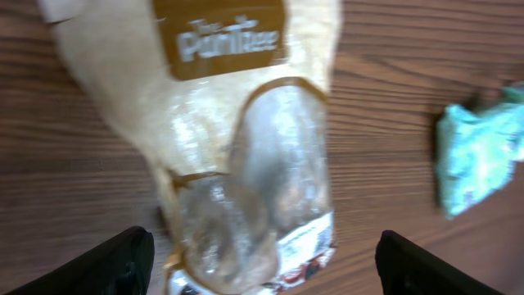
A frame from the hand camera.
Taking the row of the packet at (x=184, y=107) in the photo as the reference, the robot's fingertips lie below it.
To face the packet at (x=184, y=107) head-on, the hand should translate 4.0cm left and 3.1cm up.
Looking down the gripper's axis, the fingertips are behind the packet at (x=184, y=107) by 6.1cm.
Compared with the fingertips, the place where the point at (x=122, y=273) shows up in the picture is lower.
